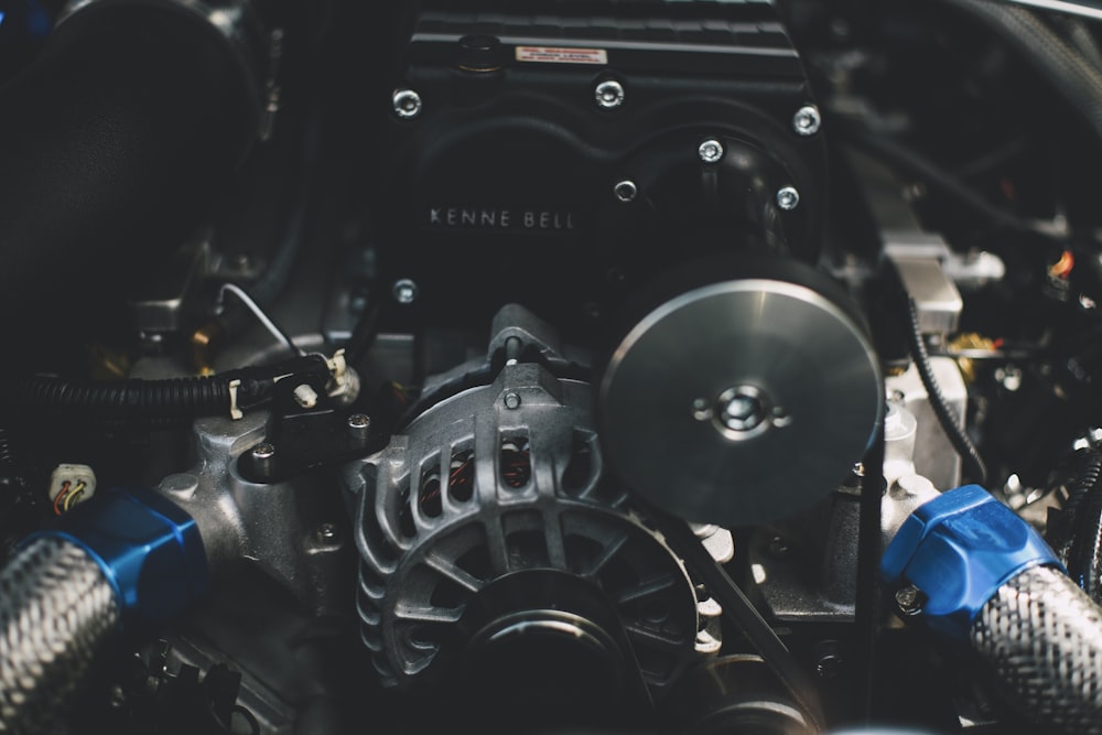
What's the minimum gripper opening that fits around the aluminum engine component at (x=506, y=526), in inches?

roughly 5.6 inches

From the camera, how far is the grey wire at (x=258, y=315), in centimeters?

roughly 76.6 centimeters

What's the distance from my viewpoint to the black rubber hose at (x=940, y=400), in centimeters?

roughly 75.0 centimeters

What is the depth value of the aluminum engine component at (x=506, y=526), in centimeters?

roughly 65.8 centimeters

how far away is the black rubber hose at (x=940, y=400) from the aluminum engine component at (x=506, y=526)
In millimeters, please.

roughly 224 millimeters

